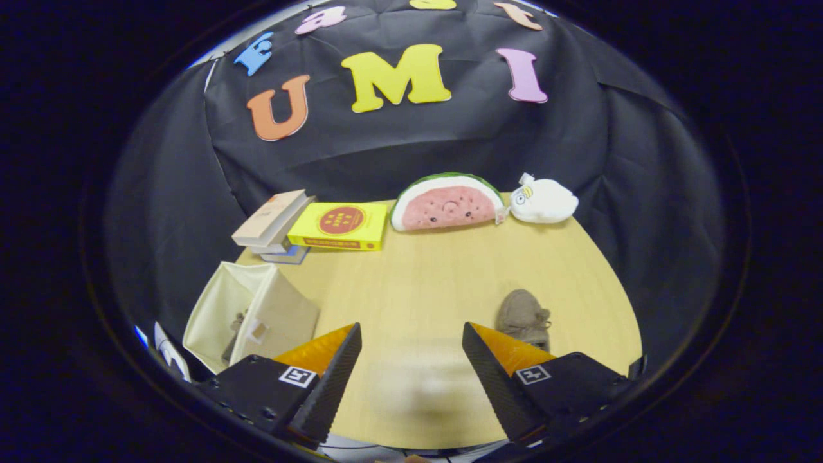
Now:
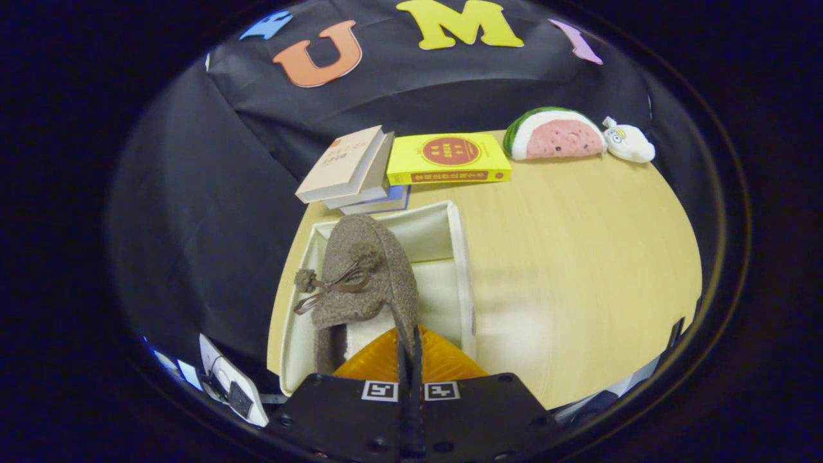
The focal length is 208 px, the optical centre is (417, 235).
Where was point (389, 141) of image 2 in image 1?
[305, 206]
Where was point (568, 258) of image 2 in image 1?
[395, 324]
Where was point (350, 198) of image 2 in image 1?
[264, 248]
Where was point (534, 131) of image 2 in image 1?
[409, 203]
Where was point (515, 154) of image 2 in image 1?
[395, 225]
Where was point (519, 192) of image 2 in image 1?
[383, 260]
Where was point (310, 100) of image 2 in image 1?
[265, 153]
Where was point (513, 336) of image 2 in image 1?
hidden
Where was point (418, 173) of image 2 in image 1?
[308, 238]
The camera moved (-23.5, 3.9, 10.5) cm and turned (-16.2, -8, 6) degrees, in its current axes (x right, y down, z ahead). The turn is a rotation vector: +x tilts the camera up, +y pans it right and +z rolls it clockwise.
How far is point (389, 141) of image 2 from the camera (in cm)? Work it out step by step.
In image 1: (305, 206)
Lens distortion: too large to triangulate
Depth ≈ 50.6 cm
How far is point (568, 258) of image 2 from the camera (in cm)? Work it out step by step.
In image 1: (395, 324)
Lens distortion: too large to triangulate
Depth ≈ 28.7 cm
